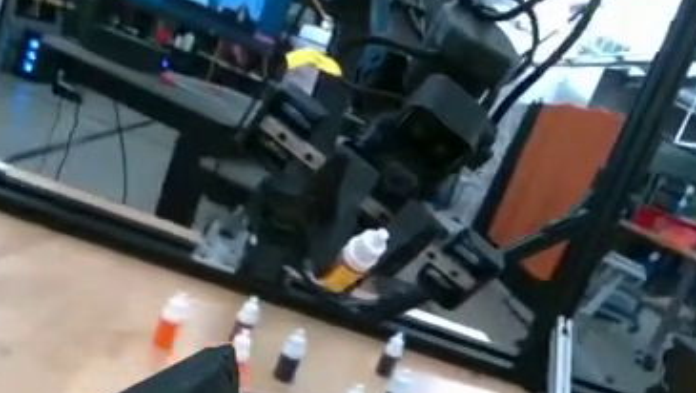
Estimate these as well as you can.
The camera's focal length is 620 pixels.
**Please report the distance between the lens and the point at column 471, row 350.
A) 17.3 cm B) 78.7 cm C) 36.9 cm**
B

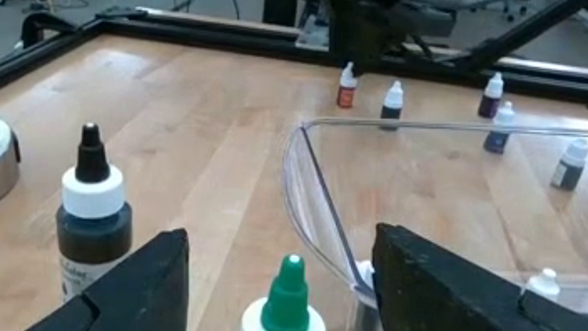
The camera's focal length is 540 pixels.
**Please report the distance between the lens and the point at column 10, row 20.
A) 143.7 cm B) 1522.7 cm C) 693.3 cm D) 315.7 cm**
D

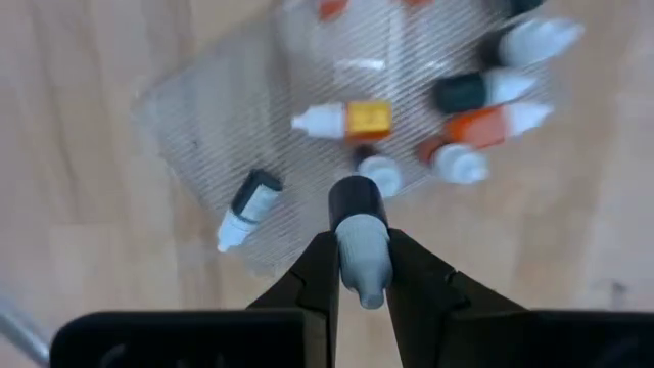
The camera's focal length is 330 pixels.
**Please report the distance between the lens and the point at column 156, row 128.
A) 17.1 cm B) 29.1 cm**
A

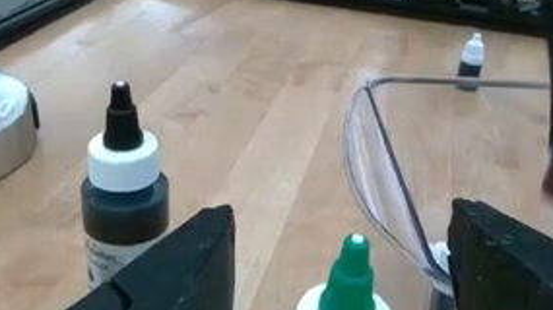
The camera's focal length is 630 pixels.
**Please report the distance between the lens and the point at column 293, row 212.
A) 15.6 cm B) 24.3 cm C) 58.9 cm D) 37.8 cm**
D

